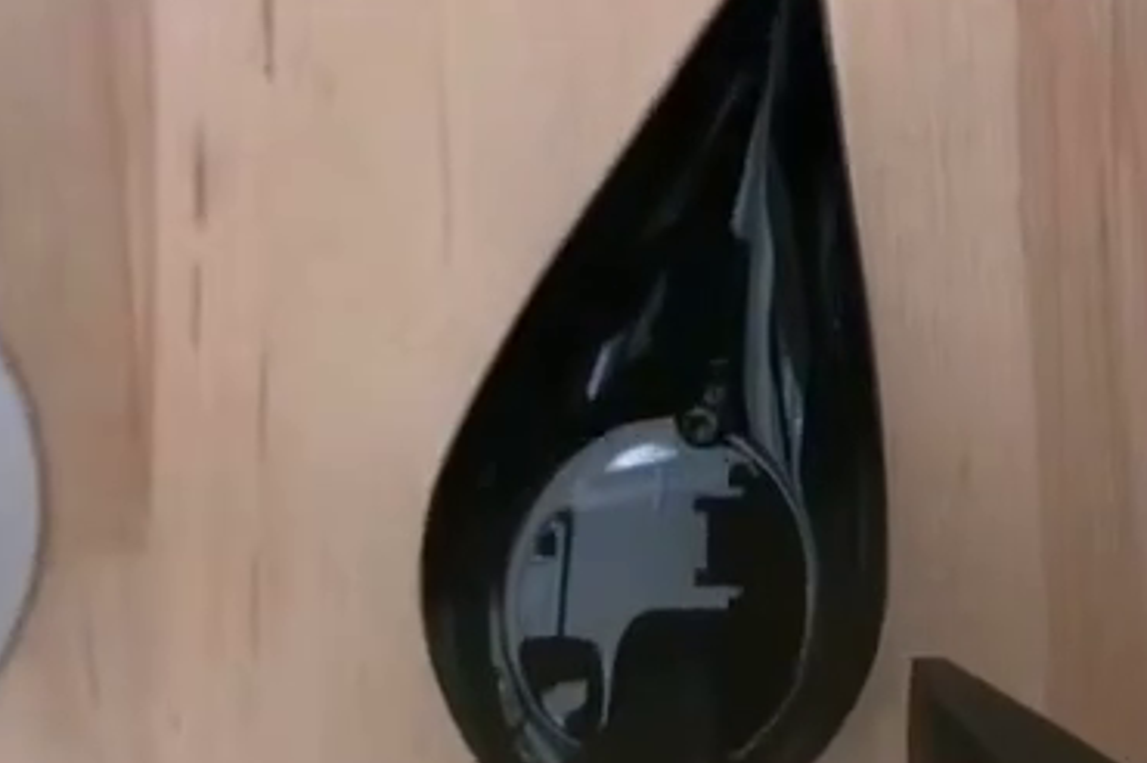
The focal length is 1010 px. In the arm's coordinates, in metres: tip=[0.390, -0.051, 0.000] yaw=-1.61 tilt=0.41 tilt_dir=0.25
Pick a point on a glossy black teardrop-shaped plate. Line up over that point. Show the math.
Glossy black teardrop-shaped plate: pixel (671, 494)
Spot straight below the gripper: (822, 703)
Offset right in the picture ≈ -0.014 m
Offset up in the picture ≈ 0.021 m
Picture right, in the arm's axes = (cos(yaw), sin(yaw)) = (cos(-1.61), sin(-1.61)) = (-0.039, -0.999)
Picture up, in the arm's axes = (-sin(yaw), cos(yaw)) = (0.999, -0.039)
Move = offset right × picture right + offset up × picture up = -0.014 × (-0.039, -0.999) + 0.021 × (0.999, -0.039) = (0.022, 0.013) m
Target = tip + move = (0.390, -0.051) + (0.022, 0.013) = (0.412, -0.038) m
Length of the move = √(0.022² + 0.013²) = 0.026 m
Lined up already (within 0.02 m)? 0.026 ≥ 0.02, so no
